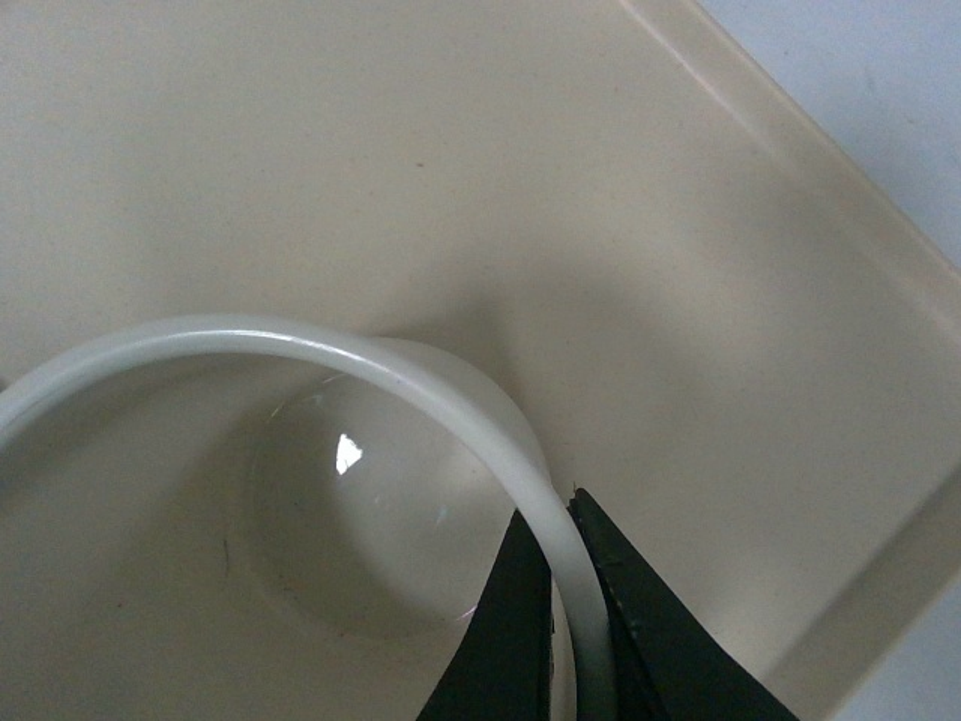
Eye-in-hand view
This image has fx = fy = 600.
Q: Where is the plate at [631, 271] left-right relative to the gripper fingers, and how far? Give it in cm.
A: 3.6 cm right
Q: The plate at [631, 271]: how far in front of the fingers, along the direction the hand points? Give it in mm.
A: approx. 91 mm
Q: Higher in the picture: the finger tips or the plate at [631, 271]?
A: the plate at [631, 271]
